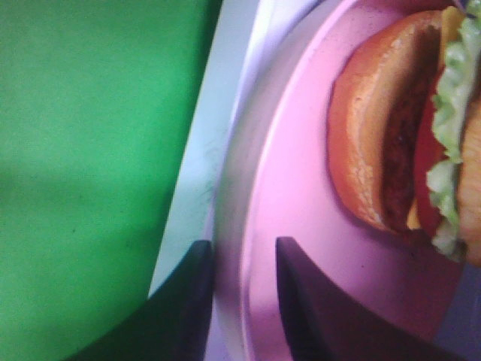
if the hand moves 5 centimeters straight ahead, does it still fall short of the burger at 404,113 yes
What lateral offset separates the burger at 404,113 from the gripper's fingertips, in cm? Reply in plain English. 6.6 centimeters to the right or so.
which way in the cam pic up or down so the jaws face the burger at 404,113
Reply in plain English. It's up.
